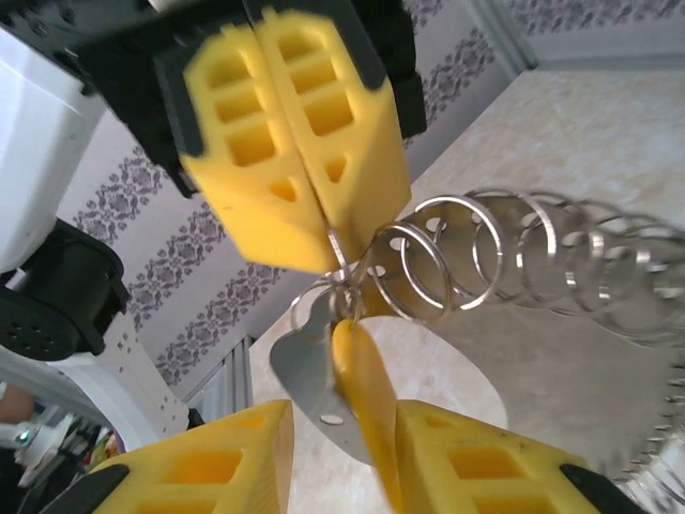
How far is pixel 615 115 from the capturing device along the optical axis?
498 millimetres

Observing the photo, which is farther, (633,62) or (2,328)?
(633,62)

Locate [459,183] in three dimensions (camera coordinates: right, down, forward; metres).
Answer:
(0.180, -0.120, 0.649)

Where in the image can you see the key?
[361,392]

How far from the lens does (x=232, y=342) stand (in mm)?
851

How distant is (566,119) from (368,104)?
1.878 ft

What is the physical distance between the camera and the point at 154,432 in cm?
44.5

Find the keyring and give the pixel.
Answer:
[345,281]

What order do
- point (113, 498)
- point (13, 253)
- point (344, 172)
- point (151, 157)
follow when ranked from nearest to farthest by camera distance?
point (113, 498), point (344, 172), point (151, 157), point (13, 253)

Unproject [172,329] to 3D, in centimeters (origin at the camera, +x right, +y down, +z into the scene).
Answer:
(-32.7, 13.0, 80.8)

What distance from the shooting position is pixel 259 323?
85.0 centimetres

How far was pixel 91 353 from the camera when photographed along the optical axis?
35.3cm

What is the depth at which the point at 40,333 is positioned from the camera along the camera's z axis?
313 millimetres

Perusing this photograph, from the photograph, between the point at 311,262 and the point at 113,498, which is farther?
the point at 311,262

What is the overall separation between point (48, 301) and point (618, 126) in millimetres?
597

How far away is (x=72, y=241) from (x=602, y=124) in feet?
1.917

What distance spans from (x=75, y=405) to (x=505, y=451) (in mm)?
836

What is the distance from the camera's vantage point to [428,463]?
65mm

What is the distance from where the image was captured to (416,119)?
0.528 feet
